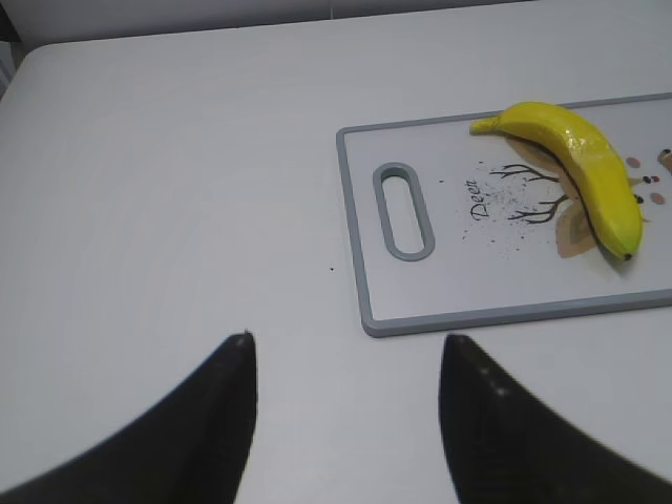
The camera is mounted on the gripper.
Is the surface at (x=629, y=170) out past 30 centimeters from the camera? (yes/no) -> yes
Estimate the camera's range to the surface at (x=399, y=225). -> roughly 43.8 centimeters
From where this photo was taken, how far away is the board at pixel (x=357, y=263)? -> roughly 41.5 centimeters
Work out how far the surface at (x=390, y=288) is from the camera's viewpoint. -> roughly 39.7 centimeters
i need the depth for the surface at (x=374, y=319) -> roughly 37.9 centimeters
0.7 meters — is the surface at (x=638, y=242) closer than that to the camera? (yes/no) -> yes
